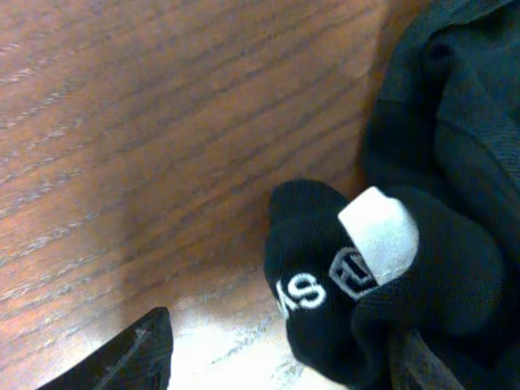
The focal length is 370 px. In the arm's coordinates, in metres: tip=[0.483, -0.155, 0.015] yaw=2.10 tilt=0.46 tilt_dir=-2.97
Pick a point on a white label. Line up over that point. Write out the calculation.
White label: at (380, 232)
Going straight down, the gripper lands at: (266, 311)
Error right in the picture ~ 0.022 m
Error up in the picture ~ 0.029 m
Picture right, in the arm's axes = (cos(yaw), sin(yaw)) = (cos(2.10), sin(2.10)) = (-0.505, 0.863)
Picture up, in the arm's axes = (-sin(yaw), cos(yaw)) = (-0.863, -0.505)
Move = error right * picture right + error up * picture up = 0.022 * (-0.505, 0.863) + 0.029 * (-0.863, -0.505) = (-0.036, 0.004) m
New position = tip + move = (0.483, -0.155) + (-0.036, 0.004) = (0.447, -0.151) m
Distance to move = sqrt((-0.036)**2 + 0.004**2) = 0.036 m
Lined up before the move (within 0.02 m)? 0.036 >= 0.02, so no
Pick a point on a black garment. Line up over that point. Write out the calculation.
Black garment: at (511, 149)
Going straight down, the gripper lands at: (266, 311)
Error right in the picture ~ 0.056 m
Error up in the picture ~ 0.048 m
Picture right, in the arm's axes = (cos(yaw), sin(yaw)) = (cos(2.10), sin(2.10)) = (-0.505, 0.863)
Picture up, in the arm's axes = (-sin(yaw), cos(yaw)) = (-0.863, -0.505)
Move = error right * picture right + error up * picture up = 0.056 * (-0.505, 0.863) + 0.048 * (-0.863, -0.505) = (-0.070, 0.024) m
New position = tip + move = (0.483, -0.155) + (-0.070, 0.024) = (0.413, -0.131) m
Distance to move = sqrt((-0.070)**2 + 0.024**2) = 0.074 m
Lined up before the move (within 0.02 m)? 0.074 >= 0.02, so no
